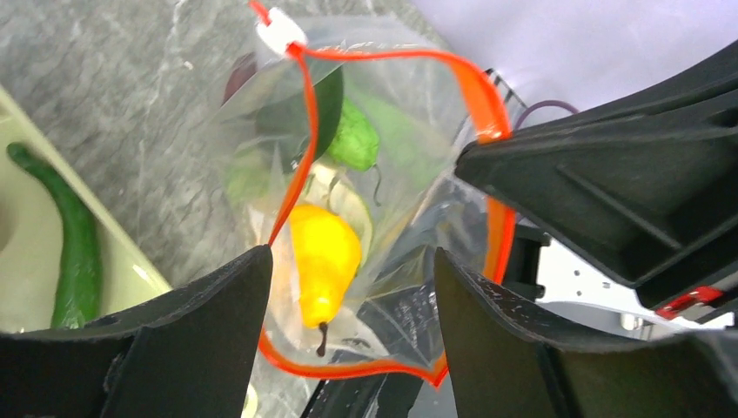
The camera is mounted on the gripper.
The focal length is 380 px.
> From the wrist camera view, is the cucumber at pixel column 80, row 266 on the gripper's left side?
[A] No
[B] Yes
[B]
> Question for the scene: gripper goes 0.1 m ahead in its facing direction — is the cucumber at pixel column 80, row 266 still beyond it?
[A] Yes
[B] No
[B]
